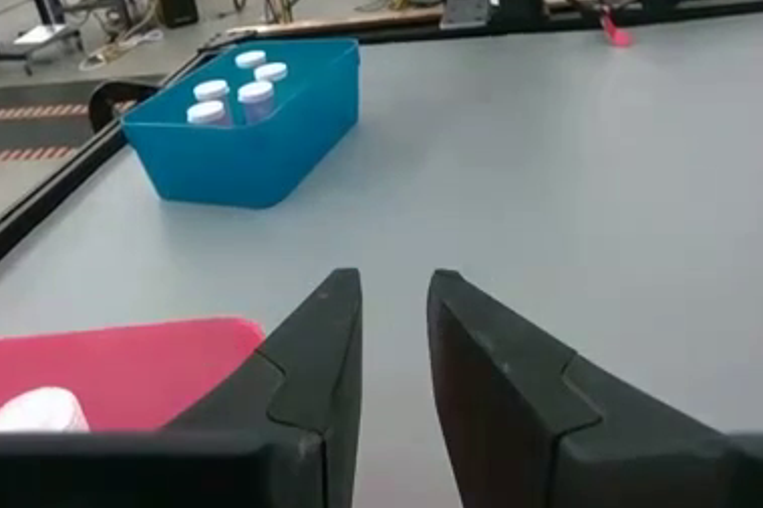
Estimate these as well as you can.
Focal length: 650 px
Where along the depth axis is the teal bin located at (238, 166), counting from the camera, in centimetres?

The teal bin located at (238, 166) sits about 47.7 centimetres away.

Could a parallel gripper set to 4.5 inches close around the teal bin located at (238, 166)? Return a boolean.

False

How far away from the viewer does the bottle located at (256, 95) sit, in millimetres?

Maybe 513 millimetres.

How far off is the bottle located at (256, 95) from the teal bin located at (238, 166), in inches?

About 2.7 inches.

